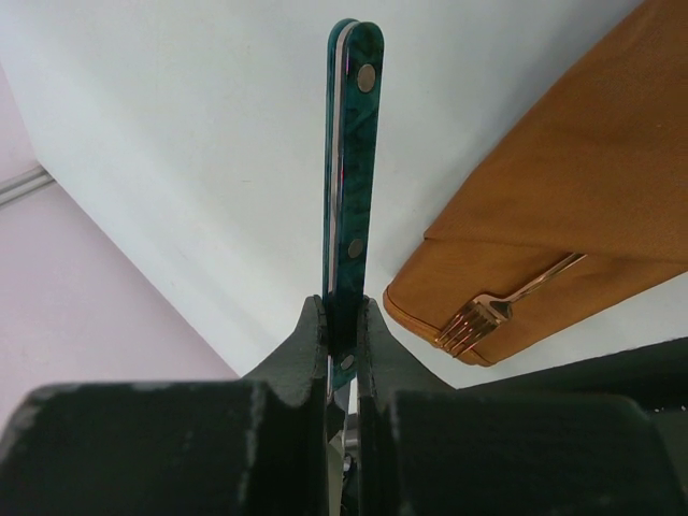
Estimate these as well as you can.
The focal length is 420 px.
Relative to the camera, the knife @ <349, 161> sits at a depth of 0.10 meters.
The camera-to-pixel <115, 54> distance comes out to 0.38 meters.
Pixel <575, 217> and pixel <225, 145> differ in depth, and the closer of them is pixel <575, 217>.
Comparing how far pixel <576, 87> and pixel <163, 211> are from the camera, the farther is pixel <163, 211>.
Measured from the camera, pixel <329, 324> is 0.12 meters away.
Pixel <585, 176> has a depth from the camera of 0.17 meters.
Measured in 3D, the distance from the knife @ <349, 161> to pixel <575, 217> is 0.12 meters.
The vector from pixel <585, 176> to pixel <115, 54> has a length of 0.41 meters.
